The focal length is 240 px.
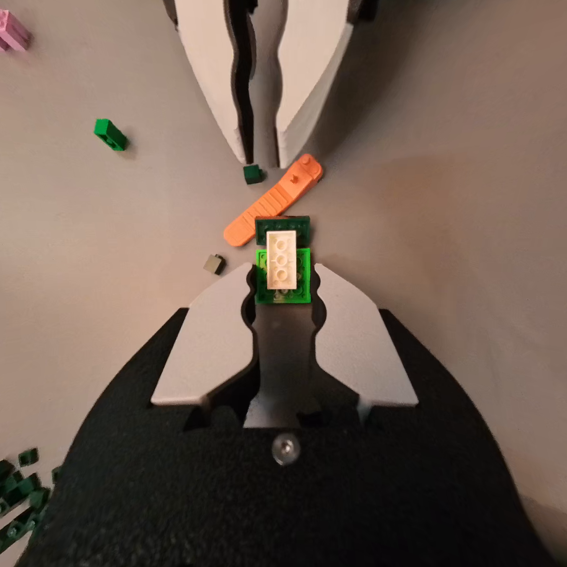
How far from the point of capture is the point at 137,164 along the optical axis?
0.16m

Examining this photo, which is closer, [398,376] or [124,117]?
[398,376]

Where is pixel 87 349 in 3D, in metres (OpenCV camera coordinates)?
(-0.122, 0.041, 0.148)

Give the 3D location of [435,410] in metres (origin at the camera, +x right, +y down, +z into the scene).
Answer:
(0.039, 0.032, 0.060)

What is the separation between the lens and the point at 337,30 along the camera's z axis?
0.08 metres

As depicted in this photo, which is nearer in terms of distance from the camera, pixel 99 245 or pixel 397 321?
pixel 397 321

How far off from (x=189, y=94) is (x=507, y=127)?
8.28 inches

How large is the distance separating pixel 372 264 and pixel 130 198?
0.16 meters

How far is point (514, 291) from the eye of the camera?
140 mm

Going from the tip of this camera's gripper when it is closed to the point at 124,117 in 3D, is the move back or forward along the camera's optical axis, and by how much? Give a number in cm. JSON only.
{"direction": "forward", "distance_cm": 2.1}

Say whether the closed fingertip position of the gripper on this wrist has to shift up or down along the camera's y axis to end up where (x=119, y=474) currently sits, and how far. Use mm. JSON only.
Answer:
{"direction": "down", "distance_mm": 48}

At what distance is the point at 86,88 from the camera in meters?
0.17

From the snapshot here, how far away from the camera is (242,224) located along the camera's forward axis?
14.7 centimetres

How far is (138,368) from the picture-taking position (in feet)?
0.23

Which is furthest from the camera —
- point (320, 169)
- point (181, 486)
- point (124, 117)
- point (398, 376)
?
point (124, 117)

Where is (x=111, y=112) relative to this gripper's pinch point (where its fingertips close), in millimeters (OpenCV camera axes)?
(-120, -110, 22)

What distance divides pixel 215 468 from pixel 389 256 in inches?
5.40

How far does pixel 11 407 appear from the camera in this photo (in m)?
0.15

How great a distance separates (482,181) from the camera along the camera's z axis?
14.8 cm

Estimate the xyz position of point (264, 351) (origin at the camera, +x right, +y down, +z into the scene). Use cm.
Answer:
(-1.2, 4.1, 14.3)

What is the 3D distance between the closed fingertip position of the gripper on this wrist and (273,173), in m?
0.06

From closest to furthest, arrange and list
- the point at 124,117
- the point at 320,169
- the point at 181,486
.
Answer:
the point at 181,486 → the point at 320,169 → the point at 124,117

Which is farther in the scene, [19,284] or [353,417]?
[19,284]

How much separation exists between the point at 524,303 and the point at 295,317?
134 mm

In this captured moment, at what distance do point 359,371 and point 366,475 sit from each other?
1.08 inches

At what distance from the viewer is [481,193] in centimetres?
14.7

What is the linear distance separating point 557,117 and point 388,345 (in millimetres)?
199
